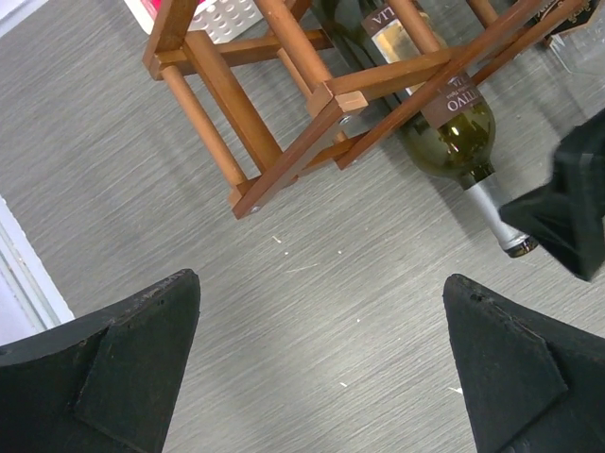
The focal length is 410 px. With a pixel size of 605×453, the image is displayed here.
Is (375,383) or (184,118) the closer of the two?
(375,383)

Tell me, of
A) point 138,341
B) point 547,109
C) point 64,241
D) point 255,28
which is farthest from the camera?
point 64,241

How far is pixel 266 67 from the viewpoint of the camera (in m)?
0.43

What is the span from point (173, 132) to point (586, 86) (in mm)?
426

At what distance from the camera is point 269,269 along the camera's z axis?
43.5 centimetres

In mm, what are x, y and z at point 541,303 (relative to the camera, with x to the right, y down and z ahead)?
(238, 77, 390)

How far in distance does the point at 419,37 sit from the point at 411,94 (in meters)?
0.04

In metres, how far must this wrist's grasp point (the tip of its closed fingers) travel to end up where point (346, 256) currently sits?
0.28

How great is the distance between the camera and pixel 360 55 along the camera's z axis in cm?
32.6

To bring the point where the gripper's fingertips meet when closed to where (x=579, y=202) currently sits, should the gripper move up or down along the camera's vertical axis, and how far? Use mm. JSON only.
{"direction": "up", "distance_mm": 31}

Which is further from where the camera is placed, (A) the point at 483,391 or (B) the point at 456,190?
(B) the point at 456,190

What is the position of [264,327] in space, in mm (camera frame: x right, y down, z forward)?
(-40, 107, 437)

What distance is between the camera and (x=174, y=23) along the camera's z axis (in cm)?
26.3

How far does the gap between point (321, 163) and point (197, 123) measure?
9.7 centimetres

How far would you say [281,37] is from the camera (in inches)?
7.81

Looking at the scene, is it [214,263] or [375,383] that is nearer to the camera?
[375,383]

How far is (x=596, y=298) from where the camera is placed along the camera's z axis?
0.38 m

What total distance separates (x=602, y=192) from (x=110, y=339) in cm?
21.9

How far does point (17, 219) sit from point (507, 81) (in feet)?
1.82

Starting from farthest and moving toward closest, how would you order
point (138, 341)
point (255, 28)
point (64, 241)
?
point (64, 241), point (255, 28), point (138, 341)

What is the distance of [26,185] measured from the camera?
481 mm

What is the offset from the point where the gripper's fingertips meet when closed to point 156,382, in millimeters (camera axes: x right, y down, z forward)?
(-47, 24, -35)

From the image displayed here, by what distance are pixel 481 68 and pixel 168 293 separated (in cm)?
31.9

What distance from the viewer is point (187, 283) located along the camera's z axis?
139 millimetres

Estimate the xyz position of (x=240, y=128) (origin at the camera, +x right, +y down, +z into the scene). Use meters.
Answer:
(-0.040, -0.065, 0.274)

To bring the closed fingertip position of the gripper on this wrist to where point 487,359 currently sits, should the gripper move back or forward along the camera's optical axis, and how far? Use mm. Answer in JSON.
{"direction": "back", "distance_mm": 45}

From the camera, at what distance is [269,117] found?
0.43 metres
